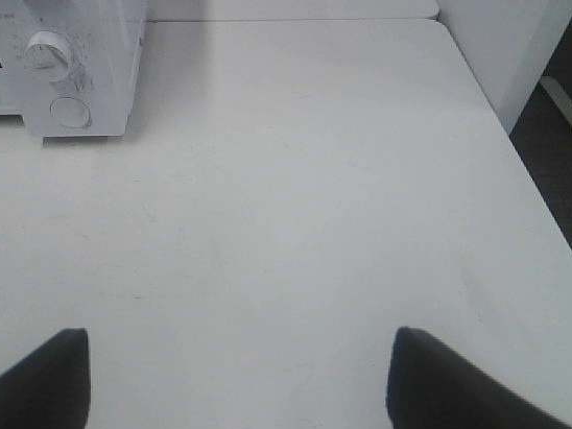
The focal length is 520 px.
Compute the lateral displacement of the microwave seen at x=54, y=63 from the center of the fingertips. Left 14.5 centimeters
How much up-down offset separates the microwave seen at x=54, y=63 from the TCP's approach line in the tool frame? Up 4.7 centimeters
distance camera the small round button seen at x=70, y=112 48.8 centimeters
